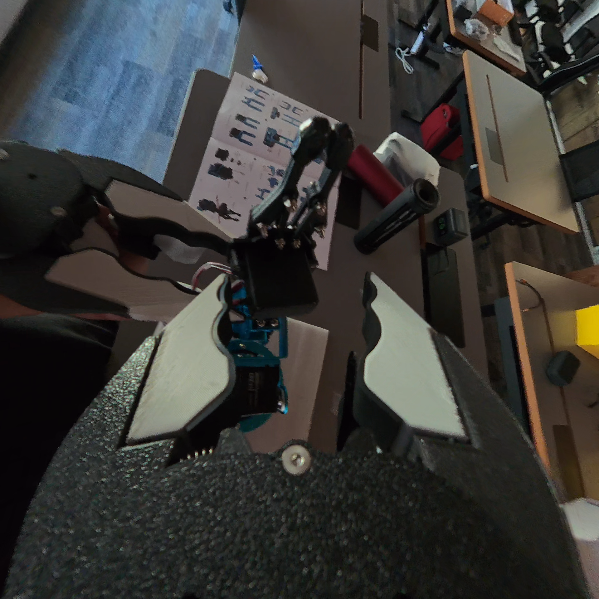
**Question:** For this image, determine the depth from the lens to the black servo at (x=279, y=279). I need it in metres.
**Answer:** Around 0.148 metres.

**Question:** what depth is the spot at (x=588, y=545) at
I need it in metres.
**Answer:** Around 0.421 metres.

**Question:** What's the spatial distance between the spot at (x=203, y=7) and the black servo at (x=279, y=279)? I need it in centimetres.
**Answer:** Around 311.6 centimetres.

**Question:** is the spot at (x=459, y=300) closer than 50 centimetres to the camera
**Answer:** No.

